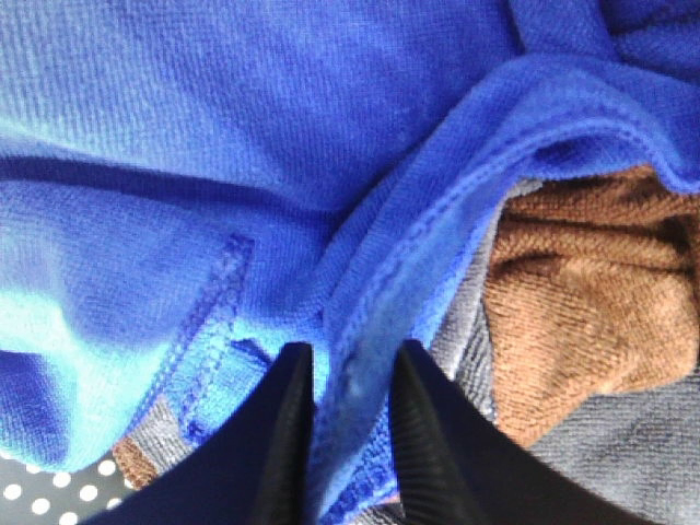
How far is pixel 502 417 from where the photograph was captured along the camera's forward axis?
0.479 feet

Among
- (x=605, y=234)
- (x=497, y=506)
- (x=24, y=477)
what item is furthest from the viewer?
(x=24, y=477)

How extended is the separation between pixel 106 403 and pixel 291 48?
0.333 ft

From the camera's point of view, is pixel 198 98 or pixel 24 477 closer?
pixel 198 98

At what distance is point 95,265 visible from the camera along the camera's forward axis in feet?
0.401

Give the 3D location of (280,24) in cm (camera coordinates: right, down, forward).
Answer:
(-1.5, -4.7, 11.8)

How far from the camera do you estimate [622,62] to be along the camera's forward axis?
0.400 feet

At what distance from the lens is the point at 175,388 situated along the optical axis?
15.0cm

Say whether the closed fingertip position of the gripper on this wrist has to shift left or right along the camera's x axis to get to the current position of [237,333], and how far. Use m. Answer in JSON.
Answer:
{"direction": "left", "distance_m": 0.029}

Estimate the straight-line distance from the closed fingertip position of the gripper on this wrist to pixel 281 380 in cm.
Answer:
2.7

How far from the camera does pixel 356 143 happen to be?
0.436ft

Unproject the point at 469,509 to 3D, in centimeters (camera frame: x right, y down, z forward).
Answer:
(1.4, 3.1, 6.2)

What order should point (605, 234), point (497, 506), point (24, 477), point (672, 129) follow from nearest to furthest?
point (497, 506)
point (672, 129)
point (605, 234)
point (24, 477)

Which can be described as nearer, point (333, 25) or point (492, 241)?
point (333, 25)

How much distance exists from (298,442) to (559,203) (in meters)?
0.088

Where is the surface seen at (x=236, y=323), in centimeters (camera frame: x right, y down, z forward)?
(-2.9, 2.2, 14.2)

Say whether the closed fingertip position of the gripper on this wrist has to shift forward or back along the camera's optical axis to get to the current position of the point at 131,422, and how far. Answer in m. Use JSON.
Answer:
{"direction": "forward", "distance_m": 0.030}

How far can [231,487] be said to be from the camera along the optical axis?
67mm

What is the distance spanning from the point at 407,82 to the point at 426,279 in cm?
5.1

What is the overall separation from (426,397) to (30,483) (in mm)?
159

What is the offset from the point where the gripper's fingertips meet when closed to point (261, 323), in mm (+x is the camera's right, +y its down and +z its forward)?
(-23, -9, 23)

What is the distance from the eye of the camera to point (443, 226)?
103 mm

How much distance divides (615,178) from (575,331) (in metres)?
0.039

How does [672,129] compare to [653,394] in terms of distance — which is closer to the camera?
[672,129]

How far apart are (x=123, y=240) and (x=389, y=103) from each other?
7.0 cm

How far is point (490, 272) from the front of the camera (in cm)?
14.4

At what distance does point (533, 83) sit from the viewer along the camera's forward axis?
0.378 ft
